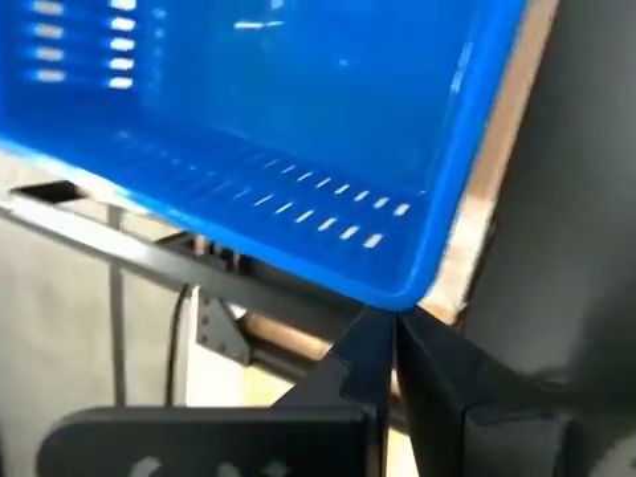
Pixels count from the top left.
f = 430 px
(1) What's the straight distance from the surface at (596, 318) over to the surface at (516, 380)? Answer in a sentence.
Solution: The 3D distance between the surface at (596, 318) and the surface at (516, 380) comes to 260mm.
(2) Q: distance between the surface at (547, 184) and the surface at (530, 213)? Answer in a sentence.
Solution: The direct distance between the surface at (547, 184) and the surface at (530, 213) works out to 21mm.
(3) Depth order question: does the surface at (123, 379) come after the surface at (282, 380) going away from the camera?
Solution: yep
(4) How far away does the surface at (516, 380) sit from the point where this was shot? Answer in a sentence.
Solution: Judging by eye, the surface at (516, 380) is 62mm from the camera.
